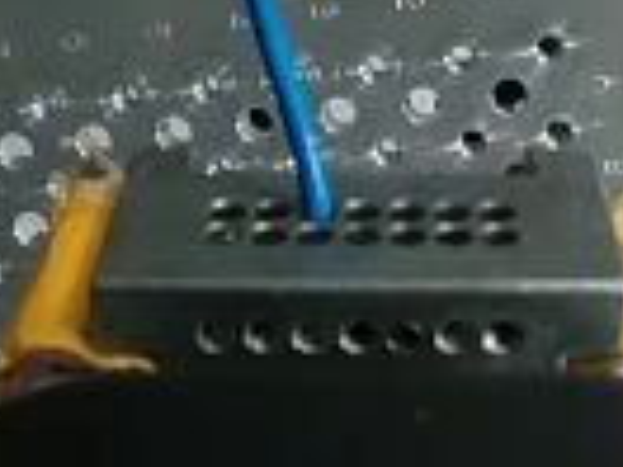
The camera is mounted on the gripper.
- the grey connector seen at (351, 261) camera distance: 114 mm
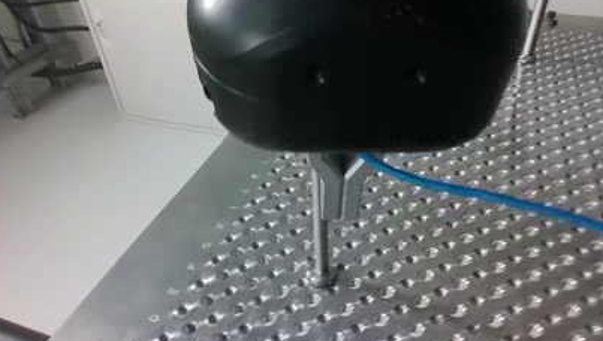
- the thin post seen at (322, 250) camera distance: 265 mm
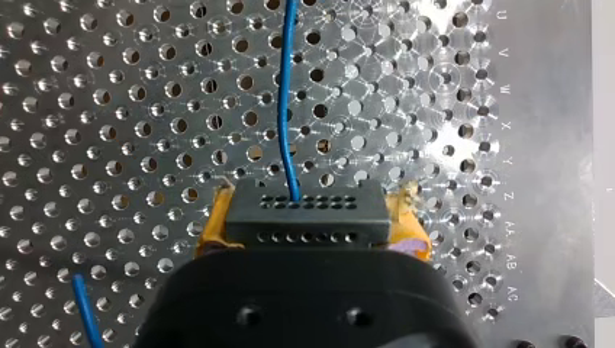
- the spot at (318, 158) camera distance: 250 mm
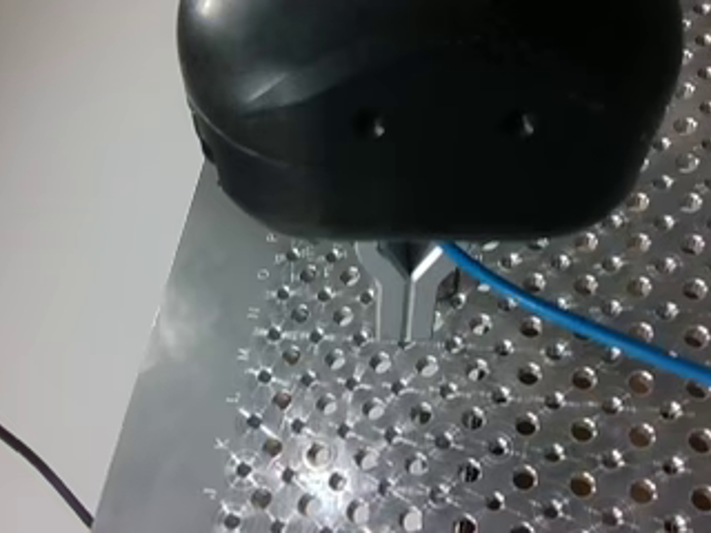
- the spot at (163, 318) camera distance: 321 mm
